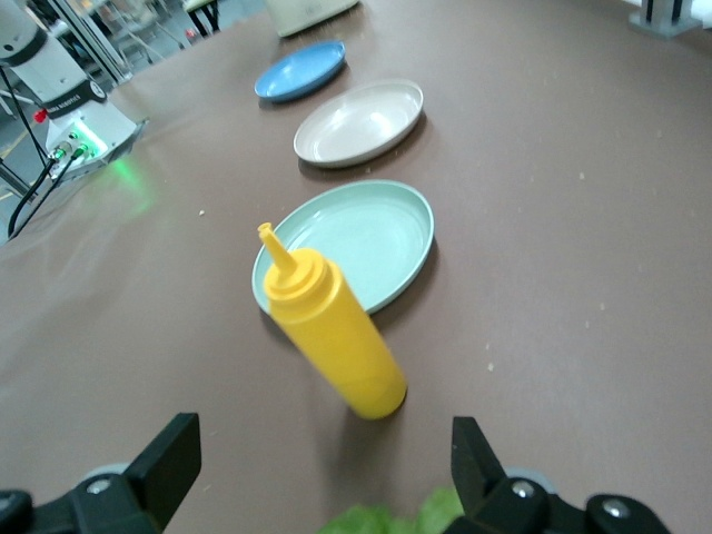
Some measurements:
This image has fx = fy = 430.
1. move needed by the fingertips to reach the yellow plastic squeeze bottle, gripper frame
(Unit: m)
Left by 0.011 meters, up by 0.033 meters, forward by 0.066 meters.
